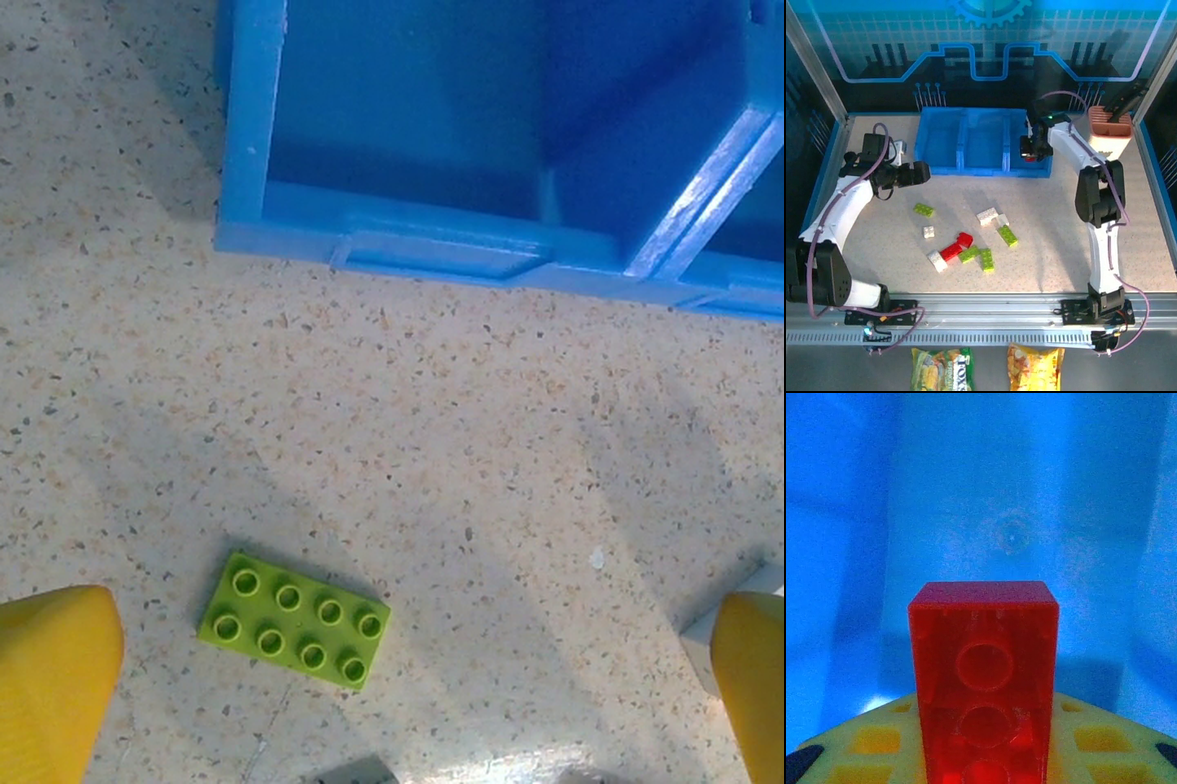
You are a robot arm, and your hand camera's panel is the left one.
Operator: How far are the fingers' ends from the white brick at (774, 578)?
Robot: About 0.270 metres straight-line.
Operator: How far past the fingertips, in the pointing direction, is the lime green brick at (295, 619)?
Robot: Approx. 0.096 metres.
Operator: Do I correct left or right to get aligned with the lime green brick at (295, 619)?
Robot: It's left for the lime green brick at (295, 619).
